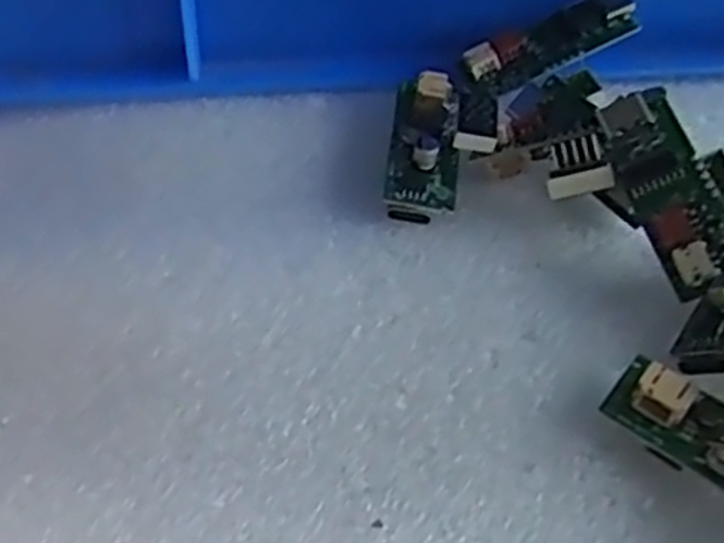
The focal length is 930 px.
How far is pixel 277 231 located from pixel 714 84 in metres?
0.112

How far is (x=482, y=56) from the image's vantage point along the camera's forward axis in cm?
20.2

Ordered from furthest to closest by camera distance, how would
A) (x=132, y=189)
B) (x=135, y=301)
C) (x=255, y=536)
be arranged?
1. (x=132, y=189)
2. (x=135, y=301)
3. (x=255, y=536)

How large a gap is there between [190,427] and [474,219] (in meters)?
0.071

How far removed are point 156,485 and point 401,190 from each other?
76 mm

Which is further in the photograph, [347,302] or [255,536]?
[347,302]

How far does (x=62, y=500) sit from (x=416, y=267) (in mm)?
74

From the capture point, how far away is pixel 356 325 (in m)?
0.161

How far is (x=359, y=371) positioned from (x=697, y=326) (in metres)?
0.058

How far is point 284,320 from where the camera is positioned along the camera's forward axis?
0.161 meters

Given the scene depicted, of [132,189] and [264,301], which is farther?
[132,189]

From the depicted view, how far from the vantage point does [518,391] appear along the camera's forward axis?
5.99 inches

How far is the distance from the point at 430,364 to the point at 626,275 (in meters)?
0.044

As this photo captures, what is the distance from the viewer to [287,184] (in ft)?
0.614

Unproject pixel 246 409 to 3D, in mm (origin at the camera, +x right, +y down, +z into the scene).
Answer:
(-19, 22, 149)

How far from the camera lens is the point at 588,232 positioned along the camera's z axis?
0.602 feet

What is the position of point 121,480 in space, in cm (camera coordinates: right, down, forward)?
(-3.6, 3.1, 13.9)

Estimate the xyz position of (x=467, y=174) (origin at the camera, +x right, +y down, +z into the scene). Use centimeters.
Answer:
(2.1, -2.0, 18.9)

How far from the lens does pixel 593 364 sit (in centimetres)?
15.8

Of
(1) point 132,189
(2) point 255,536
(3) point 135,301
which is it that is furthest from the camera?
(1) point 132,189

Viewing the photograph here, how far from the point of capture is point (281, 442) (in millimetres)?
146

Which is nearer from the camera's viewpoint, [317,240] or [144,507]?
[144,507]

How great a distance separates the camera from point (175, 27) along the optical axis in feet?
0.657
